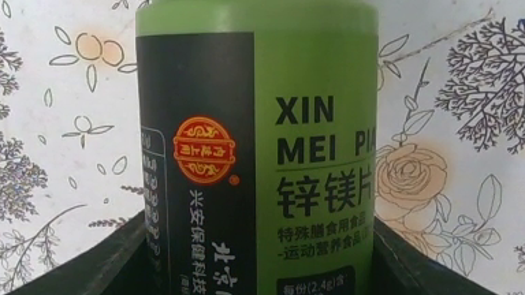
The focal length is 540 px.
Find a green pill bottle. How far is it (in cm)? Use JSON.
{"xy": [257, 30], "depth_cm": 8.7}
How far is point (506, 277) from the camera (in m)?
0.21
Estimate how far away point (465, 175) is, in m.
0.19
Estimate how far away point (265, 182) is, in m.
0.09
